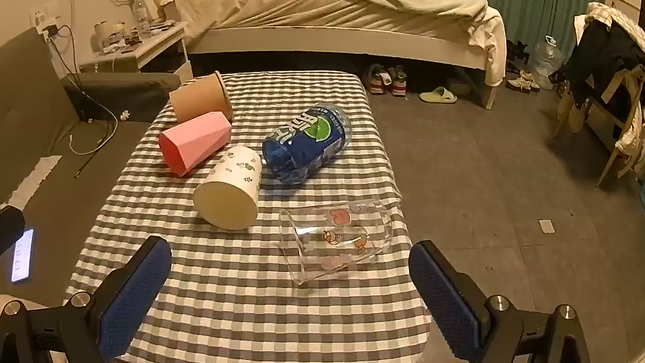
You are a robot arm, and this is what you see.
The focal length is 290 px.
Is the breadth of the white printed cup at <229, 187> smaller than 5.6 inches?
=> Yes.
Longest visible extent of the white printed cup at <229, 187>? Give it in inches. Reply in plain English.
=> Measured along its longest side, the white printed cup at <229, 187> is about 3.8 inches.
For the white printed cup at <229, 187> and the brown paper cup at <199, 98>, whose distance to the camera is larger? Reply in plain English.
=> Of the white printed cup at <229, 187> and the brown paper cup at <199, 98>, the one sitting further away is the brown paper cup.
Out of the blue printed cup at <308, 143> and the checkered table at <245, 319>, which is closer in? Reply in plain English.
=> Comparing how far the blue printed cup at <308, 143> and the checkered table are from the camera, the nearer is the checkered table.
The pink faceted cup at <194, 143> — depth? Give it in inches. Reply in plain English.
=> The z-distance from the camera to the pink faceted cup at <194, 143> is 14.2 inches.
